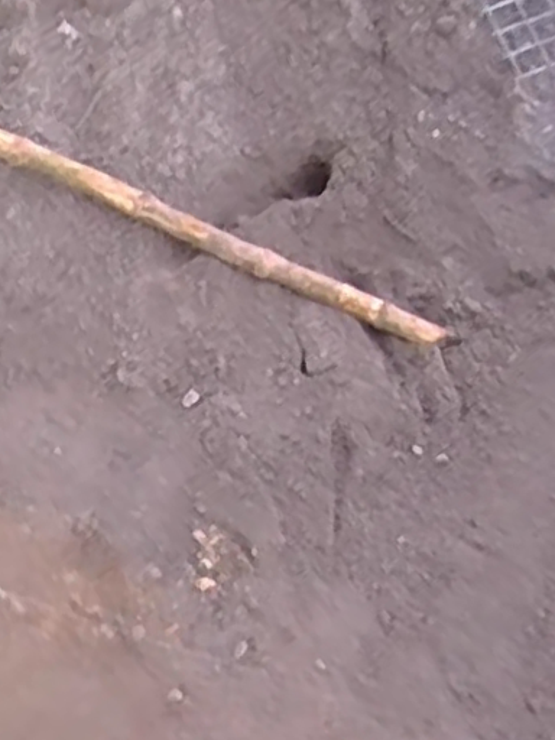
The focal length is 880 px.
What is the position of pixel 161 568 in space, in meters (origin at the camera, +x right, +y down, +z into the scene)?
(-0.209, 0.356, 1.558)

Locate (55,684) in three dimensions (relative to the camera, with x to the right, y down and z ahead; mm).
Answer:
(-370, 524, 1442)

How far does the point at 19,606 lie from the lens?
1516 mm

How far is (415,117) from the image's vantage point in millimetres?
1701

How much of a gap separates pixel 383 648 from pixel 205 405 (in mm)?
538

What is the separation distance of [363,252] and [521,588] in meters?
0.698

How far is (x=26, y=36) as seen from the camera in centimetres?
179.4

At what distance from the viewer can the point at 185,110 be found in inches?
68.21

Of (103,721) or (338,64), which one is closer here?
(103,721)

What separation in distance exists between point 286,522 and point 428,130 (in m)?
0.792

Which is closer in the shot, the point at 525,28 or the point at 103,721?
the point at 103,721

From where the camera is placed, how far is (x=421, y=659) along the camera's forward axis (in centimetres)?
144.2

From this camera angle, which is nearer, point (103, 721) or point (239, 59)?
point (103, 721)

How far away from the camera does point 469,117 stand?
5.543ft

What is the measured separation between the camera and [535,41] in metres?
1.717

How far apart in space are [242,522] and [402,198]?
2.227ft

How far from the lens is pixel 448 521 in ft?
5.119

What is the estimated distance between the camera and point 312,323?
1.661 metres

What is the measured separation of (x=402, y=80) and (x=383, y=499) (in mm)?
798

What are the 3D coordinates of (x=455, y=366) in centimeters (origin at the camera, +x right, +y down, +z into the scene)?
(33.4, -0.7, 165.9)

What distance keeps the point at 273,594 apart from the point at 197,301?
581mm
